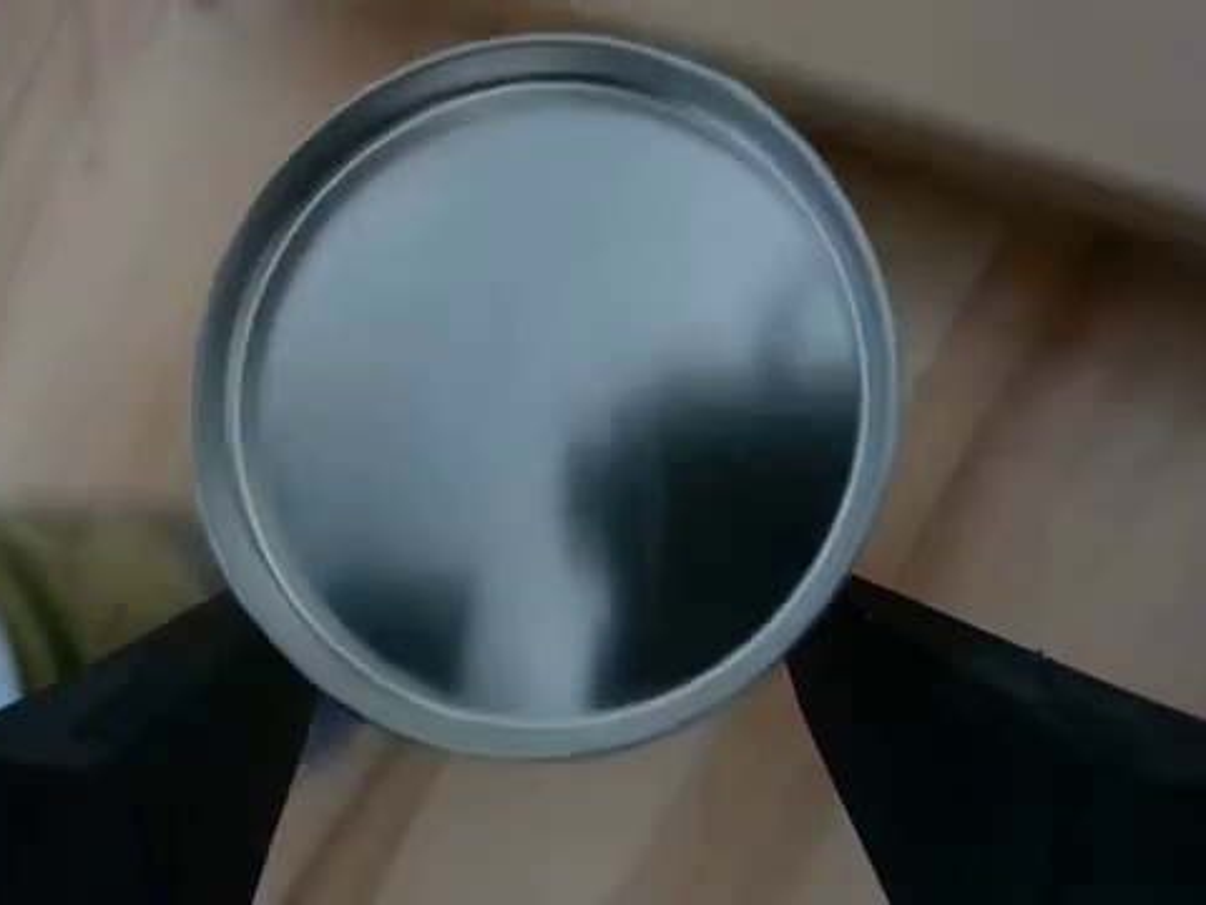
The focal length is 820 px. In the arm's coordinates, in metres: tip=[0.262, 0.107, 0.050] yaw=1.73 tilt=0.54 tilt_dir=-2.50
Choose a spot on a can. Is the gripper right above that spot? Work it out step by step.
Can: pixel (554, 478)
Going straight down, the gripper lands at: (570, 602)
Offset right in the image ≈ 0.005 m
Offset up in the image ≈ 0.012 m
Image right, in the arm's axes = (cos(yaw), sin(yaw)) = (cos(1.73), sin(1.73)) = (-0.159, 0.987)
Image up, in the arm's axes = (-sin(yaw), cos(yaw)) = (-0.987, -0.159)
Move = offset right · image right + offset up · image up = 0.005 · (-0.159, 0.987) + 0.012 · (-0.987, -0.159) = (-0.013, 0.003) m
Target = tip + move = (0.262, 0.107) + (-0.013, 0.003) = (0.249, 0.110) m
Length of the move = √((-0.013)² + 0.003²) = 0.013 m
Lined up (within 0.02 m)? 0.013 < 0.02, so yes
